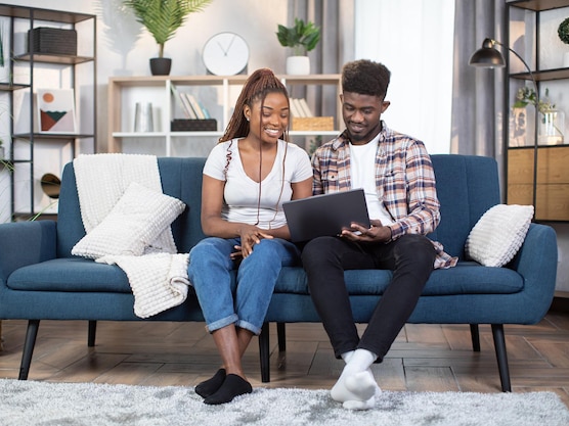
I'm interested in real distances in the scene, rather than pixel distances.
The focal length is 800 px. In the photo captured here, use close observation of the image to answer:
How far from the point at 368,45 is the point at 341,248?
2792 mm

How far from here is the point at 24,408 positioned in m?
2.22

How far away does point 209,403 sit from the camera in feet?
7.29

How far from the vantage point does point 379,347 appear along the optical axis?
2.18 meters

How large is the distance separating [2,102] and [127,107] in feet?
2.60

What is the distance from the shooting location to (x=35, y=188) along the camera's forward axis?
5.16 meters

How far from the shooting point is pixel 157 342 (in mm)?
3355

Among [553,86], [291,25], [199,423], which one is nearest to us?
[199,423]

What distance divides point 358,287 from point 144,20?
3033 mm

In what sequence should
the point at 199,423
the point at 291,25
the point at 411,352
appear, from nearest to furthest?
the point at 199,423 < the point at 411,352 < the point at 291,25

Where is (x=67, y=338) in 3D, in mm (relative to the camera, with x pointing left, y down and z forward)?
(941, 545, 3434)

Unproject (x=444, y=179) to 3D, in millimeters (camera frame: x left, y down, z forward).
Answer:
(-610, -129, 3044)

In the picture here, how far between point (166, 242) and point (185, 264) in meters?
0.50

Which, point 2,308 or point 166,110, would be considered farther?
point 166,110

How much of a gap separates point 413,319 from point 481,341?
987 mm

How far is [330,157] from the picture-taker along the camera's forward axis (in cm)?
283

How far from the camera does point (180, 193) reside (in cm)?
311

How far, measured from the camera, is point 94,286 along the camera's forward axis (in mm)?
2586

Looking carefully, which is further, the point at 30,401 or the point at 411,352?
the point at 411,352

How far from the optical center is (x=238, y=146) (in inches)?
110

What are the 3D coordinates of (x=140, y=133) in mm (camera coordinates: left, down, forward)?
(909, -505, 5025)

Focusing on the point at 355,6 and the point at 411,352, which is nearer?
the point at 411,352

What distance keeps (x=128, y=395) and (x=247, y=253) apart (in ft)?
1.84
